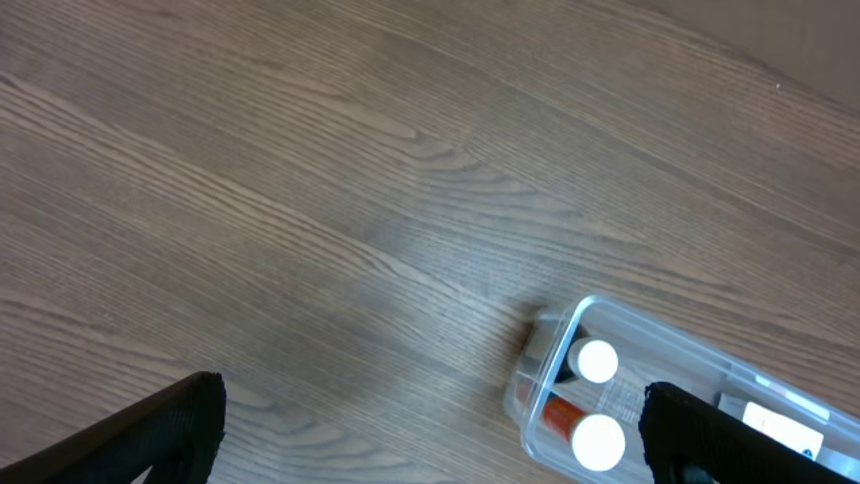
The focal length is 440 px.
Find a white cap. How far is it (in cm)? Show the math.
Position in the image: (598, 442)
Endpoints: (571, 442), (625, 442)
Apparent size = 625 - 571 = 54 px
Actual size: about 3.5 cm
Distance from the camera = focal length * actual size / apparent size = 440 * 3.5 / 54 = 28.5 cm
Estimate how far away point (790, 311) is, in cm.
46.1
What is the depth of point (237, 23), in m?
0.422
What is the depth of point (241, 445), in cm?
37.8
